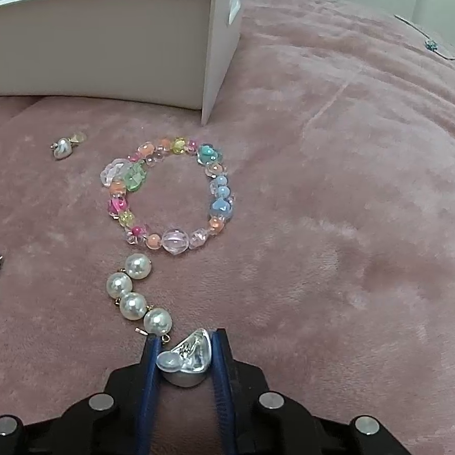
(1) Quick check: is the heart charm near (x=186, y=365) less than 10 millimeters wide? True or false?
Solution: False.
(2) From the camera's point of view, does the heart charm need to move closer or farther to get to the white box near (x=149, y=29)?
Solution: farther
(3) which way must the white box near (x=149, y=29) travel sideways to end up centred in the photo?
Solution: right
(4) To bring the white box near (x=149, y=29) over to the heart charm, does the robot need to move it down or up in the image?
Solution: down
